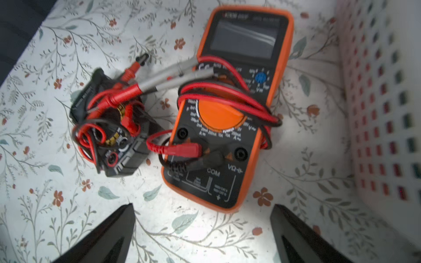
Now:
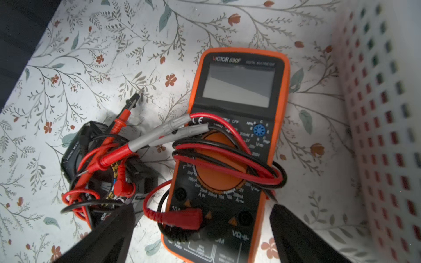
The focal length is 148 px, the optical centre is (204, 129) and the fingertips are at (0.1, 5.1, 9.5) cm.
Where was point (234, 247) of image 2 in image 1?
[229, 179]
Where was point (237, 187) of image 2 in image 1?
[236, 126]
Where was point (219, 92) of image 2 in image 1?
[226, 45]
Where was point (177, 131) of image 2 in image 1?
[183, 75]
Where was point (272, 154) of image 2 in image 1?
[271, 100]
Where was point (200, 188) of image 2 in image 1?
[201, 127]
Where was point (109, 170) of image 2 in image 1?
[117, 112]
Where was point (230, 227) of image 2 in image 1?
[226, 161]
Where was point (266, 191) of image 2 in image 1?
[262, 129]
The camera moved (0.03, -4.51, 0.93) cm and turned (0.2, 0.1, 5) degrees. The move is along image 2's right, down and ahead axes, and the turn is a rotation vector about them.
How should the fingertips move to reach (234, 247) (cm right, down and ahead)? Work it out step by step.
Same point in image 1: (229, 179)
Lens distortion: small
Corrected for the turn = (229, 179) rotated by (-0.2, -0.1, -5) degrees = (233, 177)
Shift in y = 177 - 247 = -70 px
Pixels from centre = 177 - 129 = 48 px
Depth = (focal length · move down - pixels from centre · move ahead) / shift = (148 · (-4.51) - 48 · 0.93) / (-70) = (-667.48 - 44.64) / (-70) = -712.12 / (-70) = 10.2 cm
Right of the camera ≈ 2.1 cm
Down from the camera ≈ 7.6 cm
From the fingertips = (right, down, depth) - fingertips = (2.1, 7.6, 10.2) - (0.1, 5.1, 9.5) = (2.0, 2.5, 0.7) cm
Would closing now pinch that exact spot? no
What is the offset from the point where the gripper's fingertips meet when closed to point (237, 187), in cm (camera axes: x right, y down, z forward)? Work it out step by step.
Same point in image 1: (236, 126)
Lens distortion: small
Corrected for the turn = (236, 126) rotated by (-0.2, -0.1, -5) degrees = (235, 124)
Shift in y = 124 - 187 = -63 px
Pixels from centre = 124 - 129 = -5 px
Depth = (focal length · move down - pixels from centre · move ahead) / shift = (148 · (-4.51) - (-5) · 0.93) / (-63) = (-667.48 - (-4.65)) / (-63) = -662.83 / (-63) = 10.5 cm
Right of the camera ≈ 2.4 cm
Down from the camera ≈ 3.8 cm
From the fingertips = (right, down, depth) - fingertips = (2.4, 3.8, 10.5) - (0.1, 5.1, 9.5) = (2.3, -1.3, 1.0) cm
Would closing now pinch that exact spot? maybe
